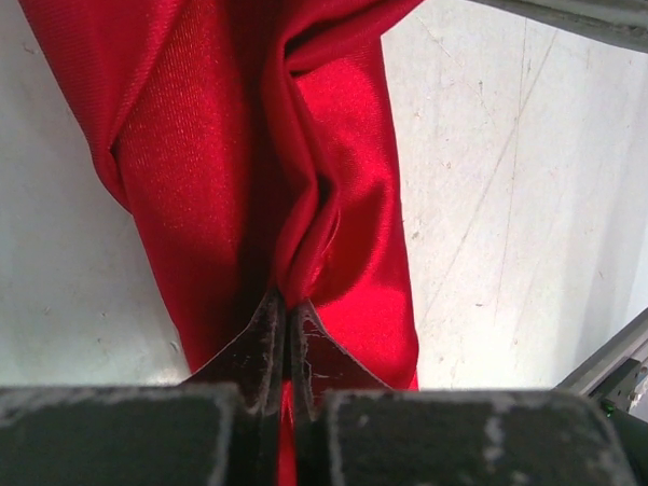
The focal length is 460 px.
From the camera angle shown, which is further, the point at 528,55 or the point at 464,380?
the point at 464,380

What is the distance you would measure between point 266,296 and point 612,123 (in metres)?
0.28

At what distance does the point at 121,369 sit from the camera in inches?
4.90

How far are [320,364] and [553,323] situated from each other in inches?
11.24

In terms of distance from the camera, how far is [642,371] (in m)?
0.49

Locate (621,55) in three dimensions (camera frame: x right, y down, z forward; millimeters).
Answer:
(176, -111, 286)

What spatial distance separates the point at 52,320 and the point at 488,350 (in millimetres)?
231

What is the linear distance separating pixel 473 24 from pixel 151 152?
0.470 feet

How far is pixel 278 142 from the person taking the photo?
5.12 inches

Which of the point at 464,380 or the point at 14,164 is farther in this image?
the point at 464,380

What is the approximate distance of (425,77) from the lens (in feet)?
0.58

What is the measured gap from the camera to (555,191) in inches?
10.79

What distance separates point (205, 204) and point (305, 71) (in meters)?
0.05

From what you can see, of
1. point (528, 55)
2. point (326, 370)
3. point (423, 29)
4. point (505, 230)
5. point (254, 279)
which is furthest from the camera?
point (505, 230)

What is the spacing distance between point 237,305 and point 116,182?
47mm

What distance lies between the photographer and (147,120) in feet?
0.36

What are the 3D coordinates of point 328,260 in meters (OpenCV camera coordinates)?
(0.001, 0.006, 0.148)

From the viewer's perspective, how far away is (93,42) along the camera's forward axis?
0.317ft

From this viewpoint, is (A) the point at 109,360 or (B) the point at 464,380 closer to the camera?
(A) the point at 109,360

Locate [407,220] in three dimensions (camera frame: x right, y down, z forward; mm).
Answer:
(33, -9, 191)

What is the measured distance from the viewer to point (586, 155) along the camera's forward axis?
0.949 ft

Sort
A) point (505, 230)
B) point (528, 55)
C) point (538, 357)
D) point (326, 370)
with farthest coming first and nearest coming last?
point (538, 357), point (505, 230), point (528, 55), point (326, 370)

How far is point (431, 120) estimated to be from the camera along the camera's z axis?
18.6 cm
